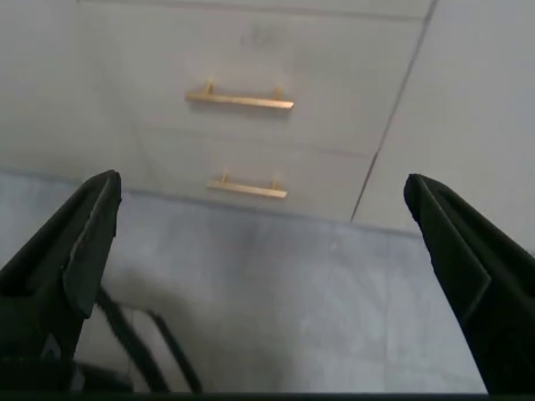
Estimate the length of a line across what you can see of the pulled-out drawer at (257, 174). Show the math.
Actual span ≈ 41.8 cm
Edges: (149, 160), (360, 189)
Span in the image = √((360 − 149)² + (189 − 160)²) = 213 px
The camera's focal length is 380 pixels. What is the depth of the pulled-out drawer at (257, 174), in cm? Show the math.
Distance from the camera = focal length × actual span ÷ span in the image = 380 × 41.8 ÷ 213 = 74.6 cm
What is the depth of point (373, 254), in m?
0.797
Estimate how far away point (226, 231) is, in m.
0.850
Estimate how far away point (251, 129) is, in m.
0.614
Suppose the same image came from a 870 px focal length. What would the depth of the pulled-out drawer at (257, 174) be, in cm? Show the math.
Distance from the camera = focal length × actual span ÷ span in the image = 870 × 41.8 ÷ 213 = 170.7 cm
